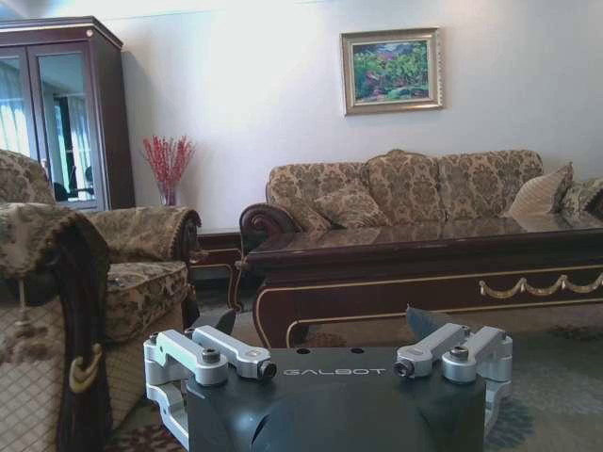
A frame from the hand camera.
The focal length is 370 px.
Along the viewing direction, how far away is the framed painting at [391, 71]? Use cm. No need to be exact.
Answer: About 297 centimeters.
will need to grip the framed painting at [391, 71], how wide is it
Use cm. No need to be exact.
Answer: Just about 81 centimeters.
